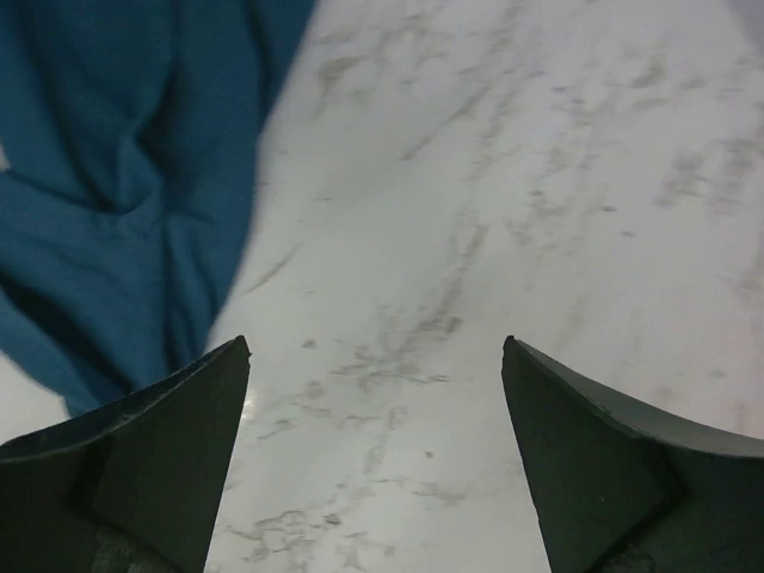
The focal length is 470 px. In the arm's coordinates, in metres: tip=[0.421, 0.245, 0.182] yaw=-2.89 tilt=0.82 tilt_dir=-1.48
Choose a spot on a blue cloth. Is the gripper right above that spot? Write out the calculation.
Blue cloth: pixel (136, 102)
Going straight down, the gripper lands at: (332, 304)
Error right in the image ~ -0.113 m
Error up in the image ~ 0.122 m
Image right, in the arm's axes = (cos(yaw), sin(yaw)) = (cos(-2.89), sin(-2.89)) = (-0.969, -0.249)
Image up, in the arm's axes = (-sin(yaw), cos(yaw)) = (0.249, -0.969)
Move = error right * image right + error up * image up = -0.113 * (-0.969, -0.249) + 0.122 * (0.249, -0.969) = (0.140, -0.090) m
Goal = tip + move = (0.421, 0.245) + (0.140, -0.090) = (0.561, 0.155) m
Distance to move = sqrt(0.140**2 + (-0.090)**2) = 0.166 m
Lined up (within 0.02 m)? 0.166 >= 0.02, so no
